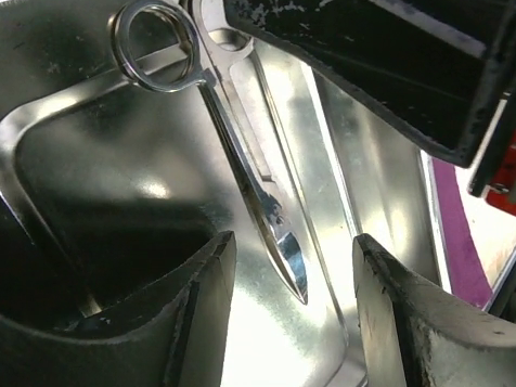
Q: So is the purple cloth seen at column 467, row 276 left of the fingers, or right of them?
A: right
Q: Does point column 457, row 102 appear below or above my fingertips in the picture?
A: above
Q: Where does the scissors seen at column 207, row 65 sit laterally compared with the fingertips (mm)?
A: left: 29
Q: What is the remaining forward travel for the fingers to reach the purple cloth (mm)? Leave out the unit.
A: 70
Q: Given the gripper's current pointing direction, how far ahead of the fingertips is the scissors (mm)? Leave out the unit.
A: 39
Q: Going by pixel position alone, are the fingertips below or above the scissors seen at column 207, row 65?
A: below
